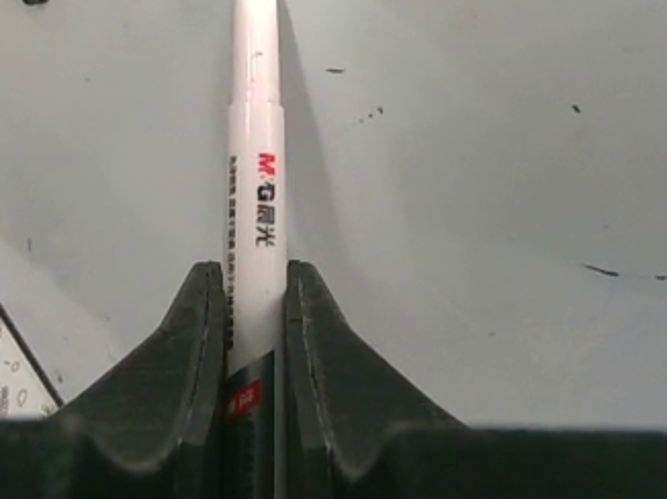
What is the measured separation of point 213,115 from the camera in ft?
0.570

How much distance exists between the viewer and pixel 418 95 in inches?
5.29

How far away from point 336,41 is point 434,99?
0.84 inches

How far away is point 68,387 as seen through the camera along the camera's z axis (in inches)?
11.84

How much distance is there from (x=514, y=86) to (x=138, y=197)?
11.8cm

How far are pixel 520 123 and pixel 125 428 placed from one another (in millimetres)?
79

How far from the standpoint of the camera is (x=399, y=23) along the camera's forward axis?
0.130 m

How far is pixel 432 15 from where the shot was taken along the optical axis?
125 millimetres

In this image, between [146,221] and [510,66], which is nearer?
[510,66]

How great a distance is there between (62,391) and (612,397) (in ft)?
0.742

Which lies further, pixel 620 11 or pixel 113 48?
pixel 113 48

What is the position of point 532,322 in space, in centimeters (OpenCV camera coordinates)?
(3.4, 1.2, 14.3)

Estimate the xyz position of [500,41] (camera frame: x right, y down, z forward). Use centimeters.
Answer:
(2.5, -3.1, 12.1)

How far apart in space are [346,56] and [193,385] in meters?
0.075

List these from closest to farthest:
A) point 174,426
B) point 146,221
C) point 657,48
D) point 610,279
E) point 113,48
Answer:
point 174,426 < point 657,48 < point 610,279 < point 113,48 < point 146,221

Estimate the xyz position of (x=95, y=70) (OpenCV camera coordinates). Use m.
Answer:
(-0.060, -0.045, 0.196)

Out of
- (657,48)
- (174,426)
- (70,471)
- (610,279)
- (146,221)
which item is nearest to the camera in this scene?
(70,471)

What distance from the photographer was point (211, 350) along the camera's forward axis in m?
0.097

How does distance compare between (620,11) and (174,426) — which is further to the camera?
(620,11)

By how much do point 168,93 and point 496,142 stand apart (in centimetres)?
8.4

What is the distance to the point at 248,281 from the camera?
12.1cm

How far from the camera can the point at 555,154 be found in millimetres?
124

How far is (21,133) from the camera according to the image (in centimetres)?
23.7
